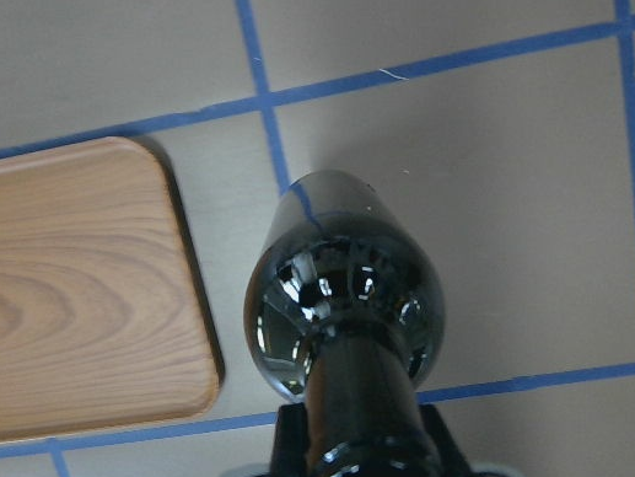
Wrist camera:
nearer the camera? the surface at (554, 226) or the surface at (358, 335)
Options: the surface at (554, 226) | the surface at (358, 335)
Answer: the surface at (358, 335)
nearer the camera? the surface at (143, 128) or the surface at (295, 342)
Options: the surface at (143, 128) | the surface at (295, 342)
Answer: the surface at (295, 342)
How far off is the surface at (423, 31) from whoever took this picture?
Options: 60 centimeters | 25 centimeters | 38 centimeters | 93 centimeters
Answer: 38 centimeters
